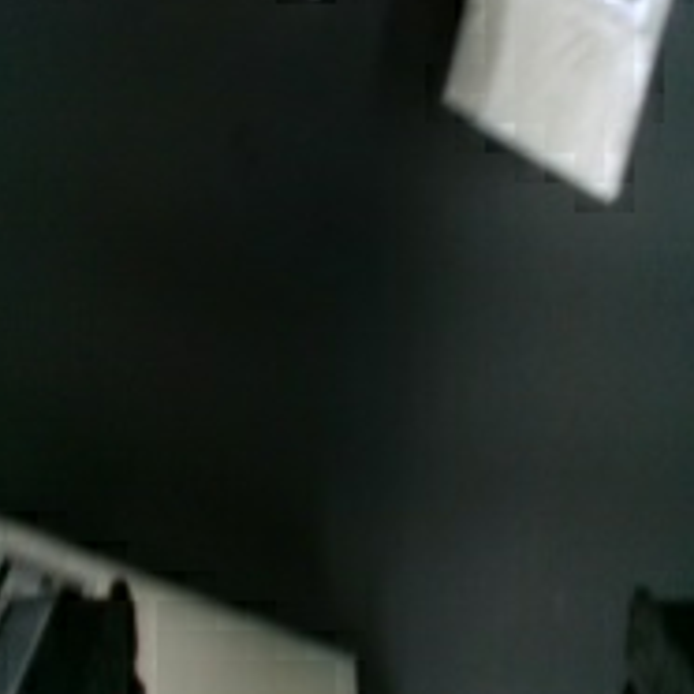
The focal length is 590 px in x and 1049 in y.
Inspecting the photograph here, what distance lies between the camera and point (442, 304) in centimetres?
15.3

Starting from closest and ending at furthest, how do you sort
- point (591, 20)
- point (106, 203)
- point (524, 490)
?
point (591, 20) < point (106, 203) < point (524, 490)

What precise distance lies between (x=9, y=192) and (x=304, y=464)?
81 mm

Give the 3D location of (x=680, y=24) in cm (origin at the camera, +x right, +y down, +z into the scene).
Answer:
(8.2, -4.5, 14.5)

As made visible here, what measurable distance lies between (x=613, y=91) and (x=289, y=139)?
72 millimetres

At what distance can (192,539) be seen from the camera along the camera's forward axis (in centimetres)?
15.8

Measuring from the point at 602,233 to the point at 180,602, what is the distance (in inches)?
4.86

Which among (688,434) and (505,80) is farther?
(688,434)

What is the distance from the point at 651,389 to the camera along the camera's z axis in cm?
16.2

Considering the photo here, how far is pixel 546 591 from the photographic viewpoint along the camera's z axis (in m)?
0.17

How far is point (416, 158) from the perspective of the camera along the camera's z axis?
0.479 ft

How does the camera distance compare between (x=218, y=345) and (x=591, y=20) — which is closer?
(x=591, y=20)

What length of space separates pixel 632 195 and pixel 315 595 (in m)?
0.10

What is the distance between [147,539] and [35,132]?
0.06 m

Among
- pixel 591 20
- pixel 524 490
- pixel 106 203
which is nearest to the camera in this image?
pixel 591 20

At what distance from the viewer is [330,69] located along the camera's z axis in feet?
0.46

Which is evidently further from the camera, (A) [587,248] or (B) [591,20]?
(A) [587,248]

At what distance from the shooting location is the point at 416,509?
162 mm

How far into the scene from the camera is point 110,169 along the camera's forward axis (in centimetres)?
14.0

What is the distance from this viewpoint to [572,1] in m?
0.12

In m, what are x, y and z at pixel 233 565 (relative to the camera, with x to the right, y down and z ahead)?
(-0.031, 0.033, 0.161)

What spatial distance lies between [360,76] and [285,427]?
54 mm

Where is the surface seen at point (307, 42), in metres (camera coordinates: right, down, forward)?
(-0.009, -0.041, 0.139)
